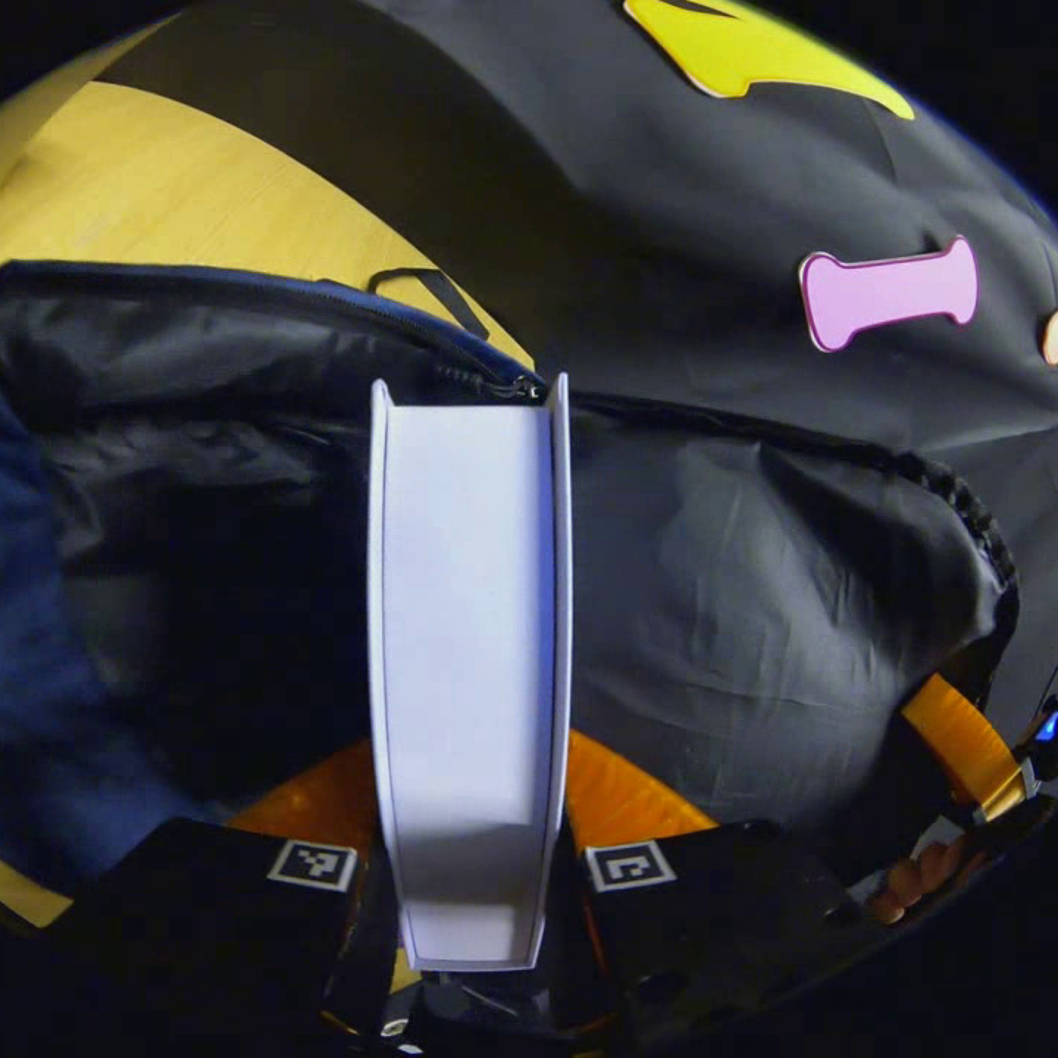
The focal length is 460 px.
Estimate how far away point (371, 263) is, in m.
0.344
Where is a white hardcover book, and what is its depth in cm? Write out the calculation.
Position in the image: (470, 647)
Endpoints: (369, 674), (570, 674)
Size in the image = 570 - 369 = 201 px
Physical size ≈ 4.2 cm
Depth = focal length * physical size / size in the image = 460 * 4.2 / 201 = 9.6 cm
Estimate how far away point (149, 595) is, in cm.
15.3
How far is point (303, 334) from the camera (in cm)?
14.5
